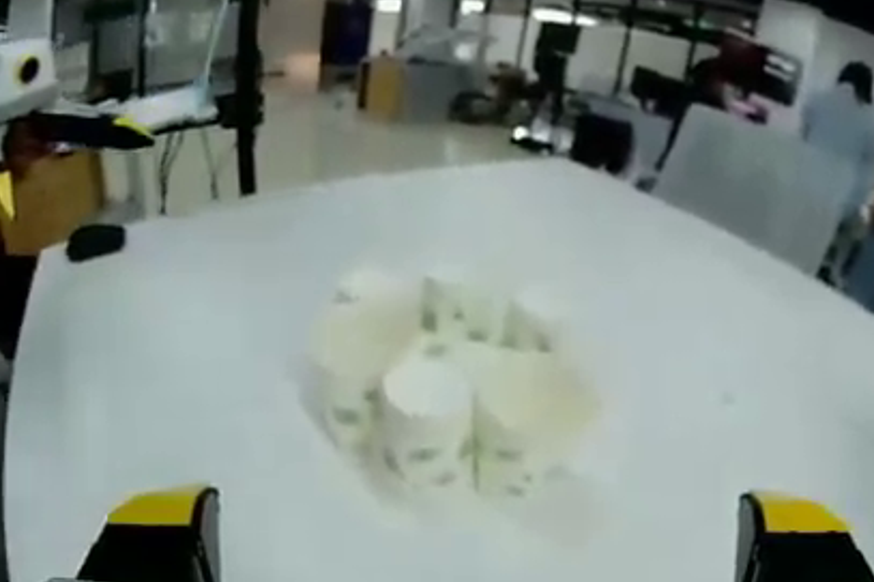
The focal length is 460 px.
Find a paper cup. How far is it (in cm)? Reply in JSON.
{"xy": [424, 396], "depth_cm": 25.1}
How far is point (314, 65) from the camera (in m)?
5.061
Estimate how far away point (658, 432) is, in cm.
36.2
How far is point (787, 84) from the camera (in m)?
2.211
